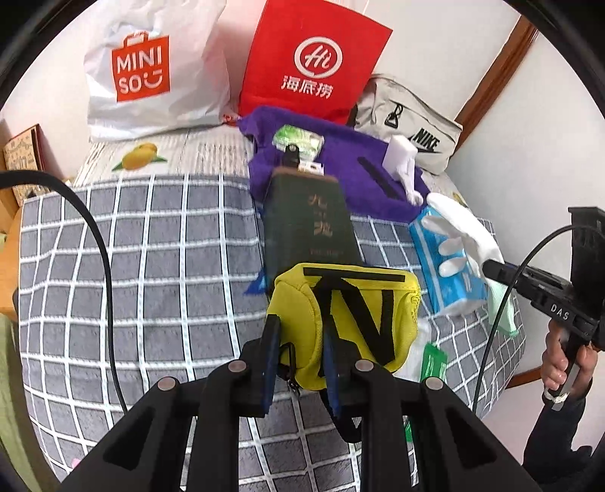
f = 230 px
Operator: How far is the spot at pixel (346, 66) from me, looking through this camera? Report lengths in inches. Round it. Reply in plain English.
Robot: Seen from the camera, the spot at pixel (346, 66) lies at a depth of 12 in.
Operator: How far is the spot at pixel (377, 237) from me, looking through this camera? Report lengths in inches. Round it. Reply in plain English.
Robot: Seen from the camera, the spot at pixel (377, 237) lies at a depth of 12 in.
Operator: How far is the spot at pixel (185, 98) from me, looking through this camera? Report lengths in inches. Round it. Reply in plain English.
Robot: Seen from the camera, the spot at pixel (185, 98) lies at a depth of 10 in.
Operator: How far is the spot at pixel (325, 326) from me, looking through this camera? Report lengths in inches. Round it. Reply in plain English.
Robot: Seen from the camera, the spot at pixel (325, 326) lies at a depth of 4 in.
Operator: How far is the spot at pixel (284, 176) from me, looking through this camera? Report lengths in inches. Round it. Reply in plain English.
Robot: Seen from the camera, the spot at pixel (284, 176) lies at a depth of 9 in.
